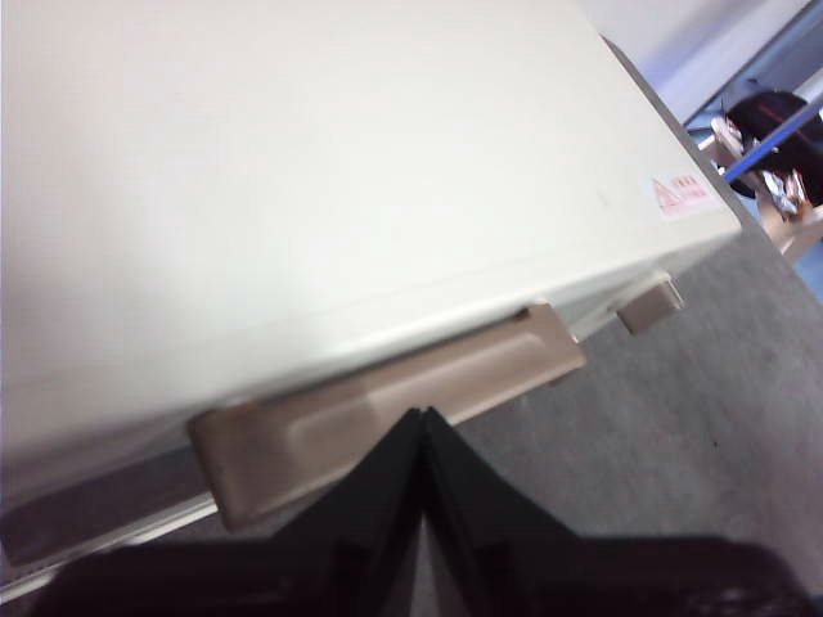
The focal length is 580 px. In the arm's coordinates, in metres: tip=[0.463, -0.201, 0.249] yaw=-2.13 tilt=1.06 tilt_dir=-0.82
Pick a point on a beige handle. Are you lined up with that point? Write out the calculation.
Beige handle: at (387, 411)
Going straight down, the gripper lands at: (381, 489)
Error right in the picture ≈ 0.006 m
Error up in the picture ≈ 0.028 m
Picture right, in the arm's axes = (cos(yaw), sin(yaw)) = (cos(-2.13), sin(-2.13)) = (-0.531, -0.848)
Picture up, in the arm's axes = (-sin(yaw), cos(yaw)) = (0.848, -0.531)
Move = error right × picture right + error up × picture up = 0.006 × (-0.531, -0.848) + 0.028 × (0.848, -0.531) = (0.021, -0.020) m
Goal = tip + move = (0.463, -0.201) + (0.021, -0.020) = (0.484, -0.221) m
Distance to move = √(0.021² + (-0.020)²) = 0.029 m
Lined up (within 0.02 m)? 0.029 ≥ 0.02, so no
